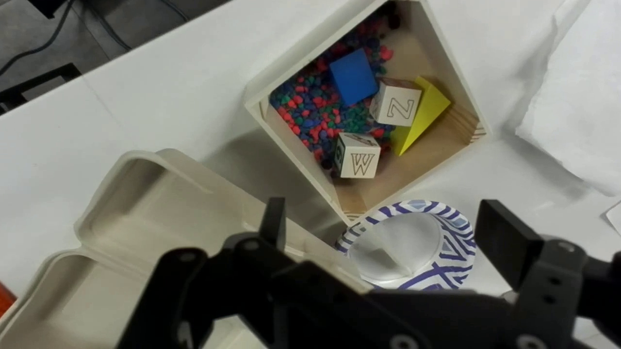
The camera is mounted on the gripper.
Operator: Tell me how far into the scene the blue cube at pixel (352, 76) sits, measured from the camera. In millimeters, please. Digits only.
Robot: 273
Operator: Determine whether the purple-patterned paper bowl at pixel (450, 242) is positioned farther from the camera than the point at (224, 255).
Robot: Yep
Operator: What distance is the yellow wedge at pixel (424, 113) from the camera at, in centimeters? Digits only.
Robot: 28.5
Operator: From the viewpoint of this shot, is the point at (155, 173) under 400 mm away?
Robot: Yep
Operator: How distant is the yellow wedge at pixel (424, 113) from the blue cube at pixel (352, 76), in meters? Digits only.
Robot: 0.065
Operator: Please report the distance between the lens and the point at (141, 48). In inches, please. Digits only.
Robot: 10.6
